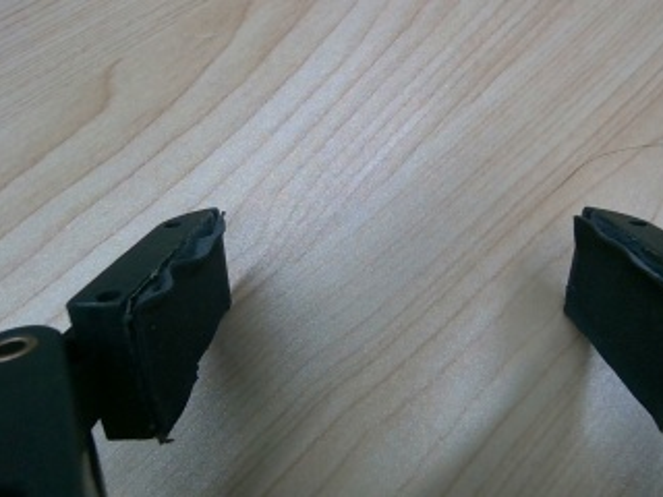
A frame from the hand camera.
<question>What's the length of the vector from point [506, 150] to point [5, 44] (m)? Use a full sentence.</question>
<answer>The estimated distance from point [5, 44] to point [506, 150] is 0.151 m.</answer>
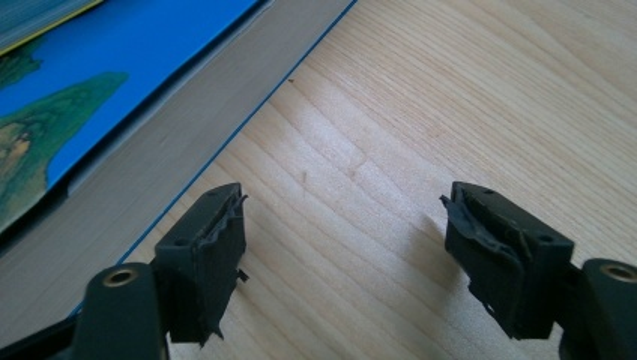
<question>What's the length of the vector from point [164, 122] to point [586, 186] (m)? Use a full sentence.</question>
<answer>The estimated distance from point [586, 186] to point [164, 122] is 0.142 m.</answer>
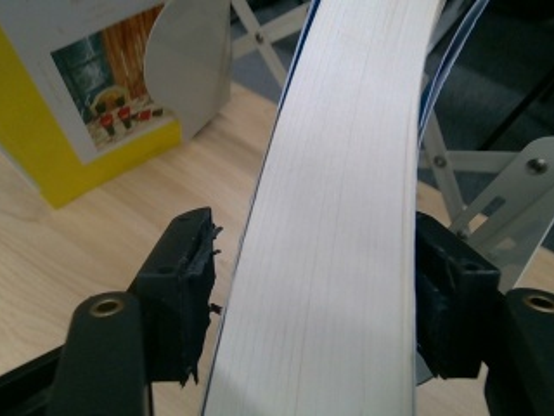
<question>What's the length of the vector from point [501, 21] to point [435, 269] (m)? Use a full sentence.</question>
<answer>The estimated distance from point [435, 269] to point [501, 21] is 2.037 m.</answer>
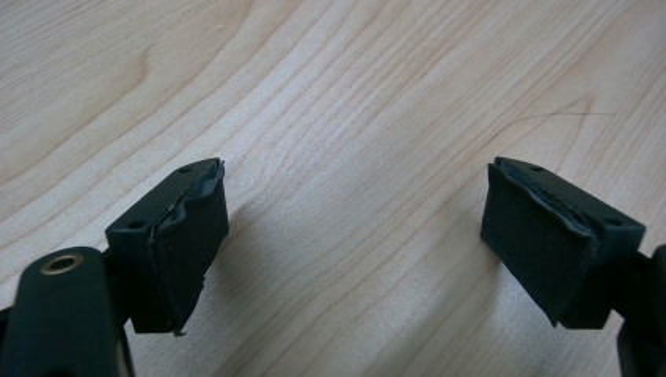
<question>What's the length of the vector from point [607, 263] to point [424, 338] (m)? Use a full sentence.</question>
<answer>The estimated distance from point [424, 338] to point [607, 263] is 0.050 m.</answer>
